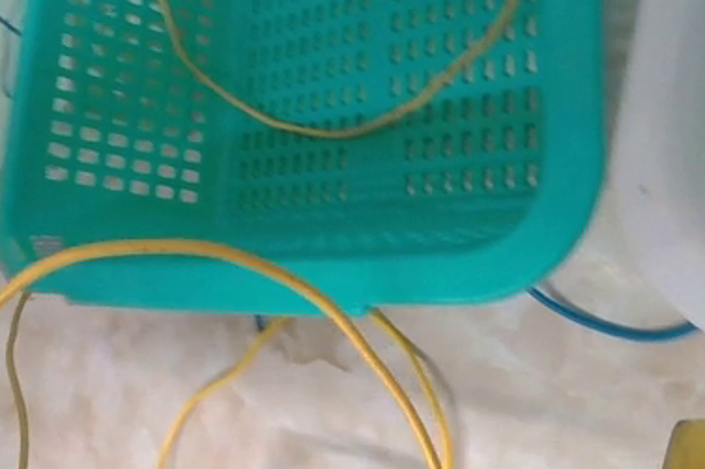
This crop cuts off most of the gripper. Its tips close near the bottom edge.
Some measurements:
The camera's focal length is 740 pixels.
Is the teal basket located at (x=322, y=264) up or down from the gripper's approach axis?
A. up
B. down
B
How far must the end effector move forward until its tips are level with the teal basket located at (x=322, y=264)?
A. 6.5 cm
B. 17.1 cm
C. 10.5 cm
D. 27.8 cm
C
